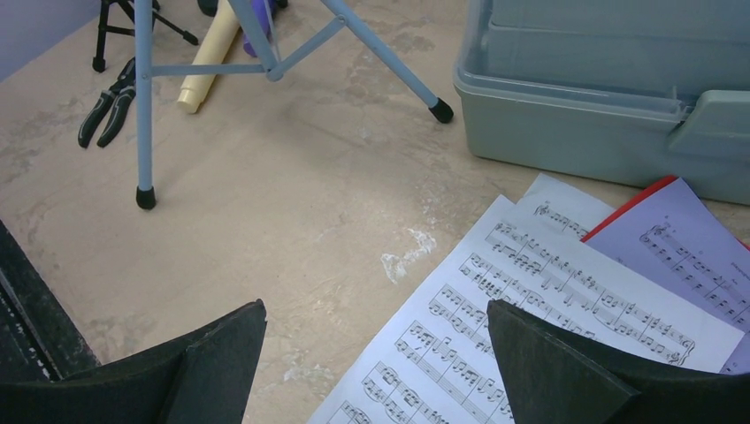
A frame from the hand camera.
[INFO] tool tip to the page @ (668, 238) (inches): 12.1
